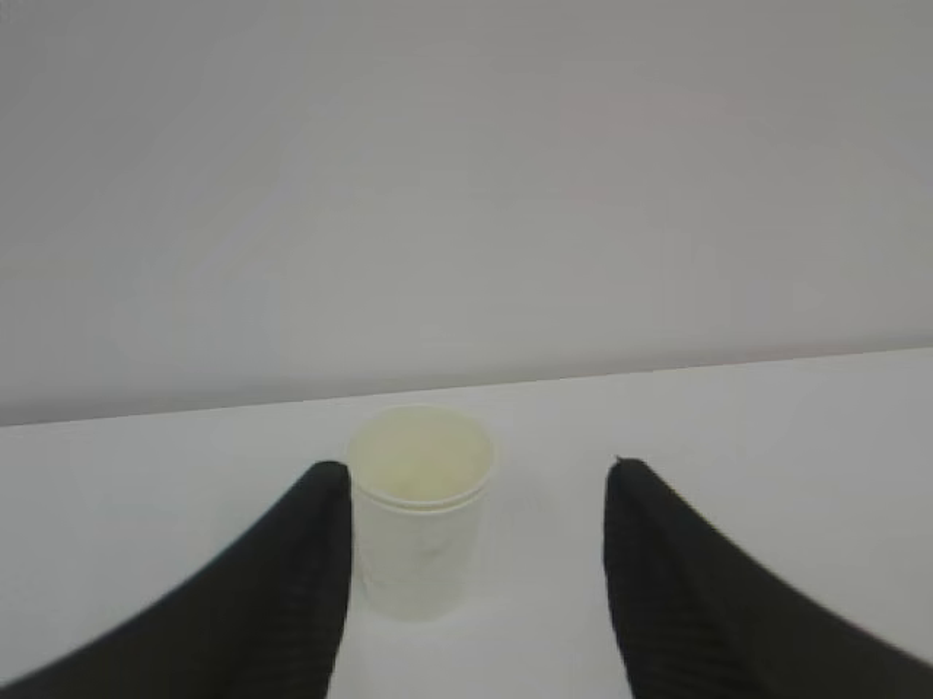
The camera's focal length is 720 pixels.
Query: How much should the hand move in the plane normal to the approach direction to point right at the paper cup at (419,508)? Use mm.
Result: left: 24 millimeters, then down: 111 millimeters
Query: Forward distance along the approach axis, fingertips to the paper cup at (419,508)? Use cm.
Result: 15.7 centimeters
